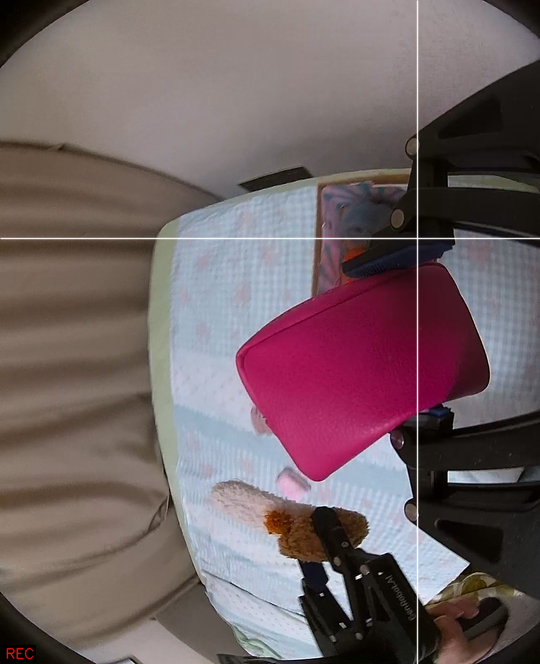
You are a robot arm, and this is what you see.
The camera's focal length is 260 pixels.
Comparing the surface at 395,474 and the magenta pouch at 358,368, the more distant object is the surface at 395,474.
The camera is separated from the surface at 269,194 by 18.6 inches.
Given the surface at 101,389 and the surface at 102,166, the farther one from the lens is the surface at 101,389.
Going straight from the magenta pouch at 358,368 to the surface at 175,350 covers 25.4 inches.
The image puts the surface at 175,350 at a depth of 25.6 inches.
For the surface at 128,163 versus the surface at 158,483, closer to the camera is the surface at 128,163.
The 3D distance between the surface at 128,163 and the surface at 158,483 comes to 41.7 inches.
